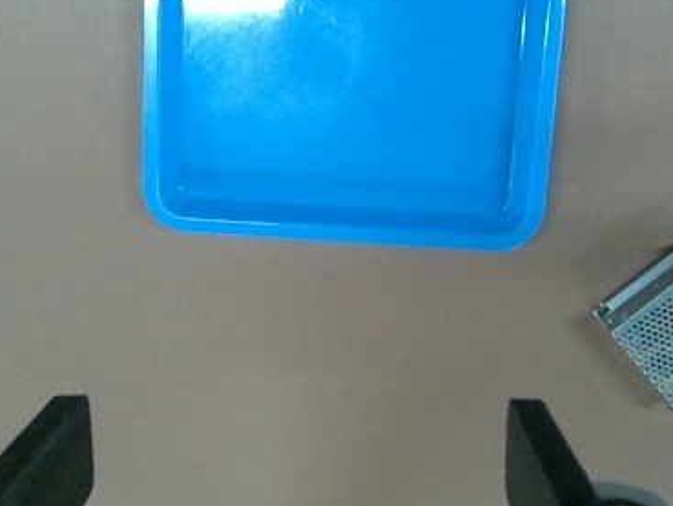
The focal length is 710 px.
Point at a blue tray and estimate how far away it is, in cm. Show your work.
Position in the image: (351, 70)
Opposite edges: (144, 64), (555, 87)
Apparent span = sqrt((555 - 144)**2 + (87 - 64)**2) = 412 px
Actual span ~ 33.3 cm
Depth = focal length * actual span / apparent span = 710 * 33.3 / 412 = 57.4 cm
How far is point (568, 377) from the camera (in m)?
0.639
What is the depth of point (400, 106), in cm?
59.9
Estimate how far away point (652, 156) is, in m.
0.604
